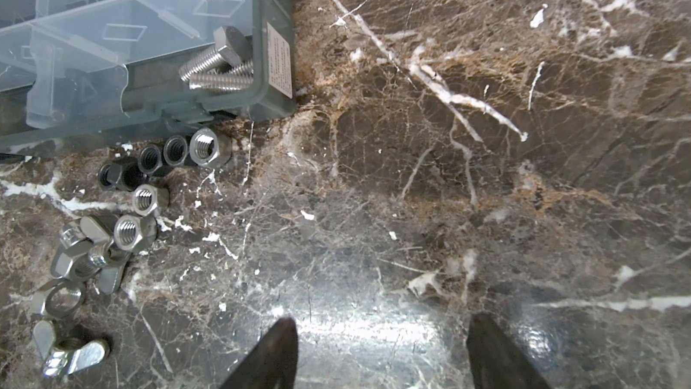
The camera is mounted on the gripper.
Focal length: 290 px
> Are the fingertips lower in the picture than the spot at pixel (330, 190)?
yes
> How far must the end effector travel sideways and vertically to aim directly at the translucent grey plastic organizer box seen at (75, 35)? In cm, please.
left 20.0 cm, up 7.2 cm
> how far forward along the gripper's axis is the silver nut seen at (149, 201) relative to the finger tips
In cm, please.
12.2 cm
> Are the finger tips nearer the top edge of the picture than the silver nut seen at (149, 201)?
no
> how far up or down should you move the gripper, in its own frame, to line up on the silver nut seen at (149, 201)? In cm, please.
down 3.3 cm
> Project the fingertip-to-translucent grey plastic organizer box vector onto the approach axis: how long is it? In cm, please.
14.7 cm
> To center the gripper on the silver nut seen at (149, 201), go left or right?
left
